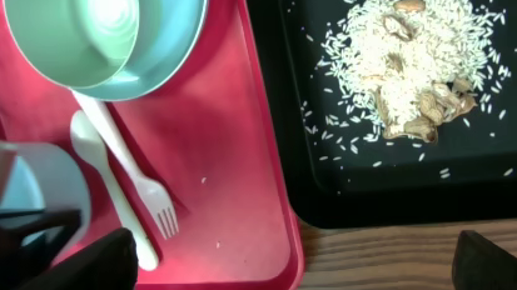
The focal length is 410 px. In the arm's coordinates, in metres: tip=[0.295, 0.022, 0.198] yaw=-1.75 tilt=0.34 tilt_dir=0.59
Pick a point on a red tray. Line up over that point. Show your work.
Red tray: at (248, 164)
Going straight down, the gripper lands at: (364, 98)
Gap right in the image ≈ -0.091 m
Gap up in the image ≈ -0.059 m
Image right, in the arm's axes = (cos(yaw), sin(yaw)) = (cos(-1.75), sin(-1.75)) = (-0.178, -0.984)
Image up, in the arm's axes = (-sin(yaw), cos(yaw)) = (0.984, -0.178)
Move = gap right × image right + gap up × image up = -0.091 × (-0.178, -0.984) + (-0.059) × (0.984, -0.178) = (-0.042, 0.100) m
Goal = tip + move = (0.295, 0.022) + (-0.042, 0.100) = (0.253, 0.122) m
Distance to move = √((-0.042)² + 0.100²) = 0.108 m
Already lined up (within 0.02 m)? 0.108 ≥ 0.02, so no
